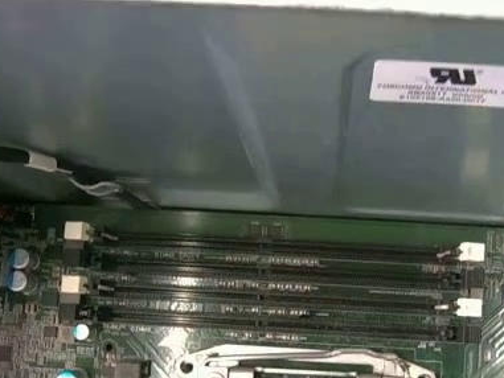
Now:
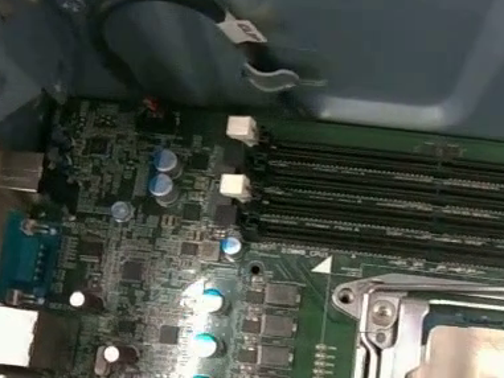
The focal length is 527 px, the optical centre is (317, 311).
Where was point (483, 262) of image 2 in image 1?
[305, 329]
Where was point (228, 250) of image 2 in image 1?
[78, 336]
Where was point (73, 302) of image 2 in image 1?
out of view
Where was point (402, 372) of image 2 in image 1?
out of view
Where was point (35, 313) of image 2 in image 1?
out of view
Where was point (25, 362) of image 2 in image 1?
out of view
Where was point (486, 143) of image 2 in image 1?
[306, 220]
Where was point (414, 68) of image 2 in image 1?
[215, 177]
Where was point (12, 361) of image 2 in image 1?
out of view
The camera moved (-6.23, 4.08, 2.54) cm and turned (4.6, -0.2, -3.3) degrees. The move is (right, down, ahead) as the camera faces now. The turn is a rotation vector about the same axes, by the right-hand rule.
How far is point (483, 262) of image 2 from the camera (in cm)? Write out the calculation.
Same point in image 1: (305, 329)
Lens distortion: small
With the camera's turn undone = (305, 329) rotated by (-4.6, 0.2, 3.3) degrees = (305, 371)
Parallax in x = 305 - 483 = -178 px
Pixels from centre = 305 - 317 = -12 px
Depth = (focal length * move right - pixels from centre * move ahead) / parallax = (527 * (-6.23) - (-12) * 2.54) / (-178) = (-3283.21 - (-30.48)) / (-178) = -3252.73 / (-178) = 18.3 cm
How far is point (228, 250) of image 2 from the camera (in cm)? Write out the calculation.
Same point in image 1: (78, 336)
Lens distortion: small
With the camera's turn undone = (78, 336) rotated by (-4.6, 0.2, 3.3) degrees = (77, 365)
Parallax in x = 77 - 228 = -151 px
Pixels from centre = 77 - 317 = -240 px
Depth = (focal length * move right - pixels from centre * move ahead) / parallax = (527 * (-6.23) - (-240) * 2.54) / (-151) = (-3283.21 - (-609.6)) / (-151) = -2673.61 / (-151) = 17.7 cm
